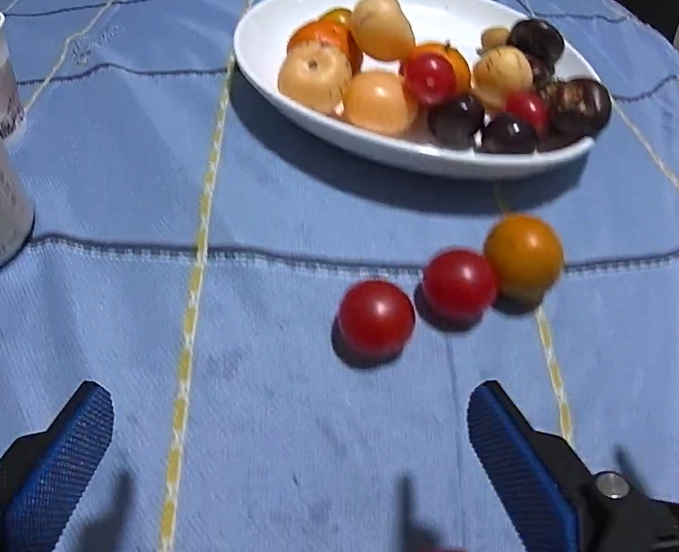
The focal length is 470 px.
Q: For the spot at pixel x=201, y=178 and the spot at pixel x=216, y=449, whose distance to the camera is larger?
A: The spot at pixel x=201, y=178 is further away.
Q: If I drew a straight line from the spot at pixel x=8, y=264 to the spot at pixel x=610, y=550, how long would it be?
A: 26 cm or so.
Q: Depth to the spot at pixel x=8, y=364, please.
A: About 17 cm.
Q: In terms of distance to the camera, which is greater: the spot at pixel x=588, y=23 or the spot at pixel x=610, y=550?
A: My answer is the spot at pixel x=588, y=23.
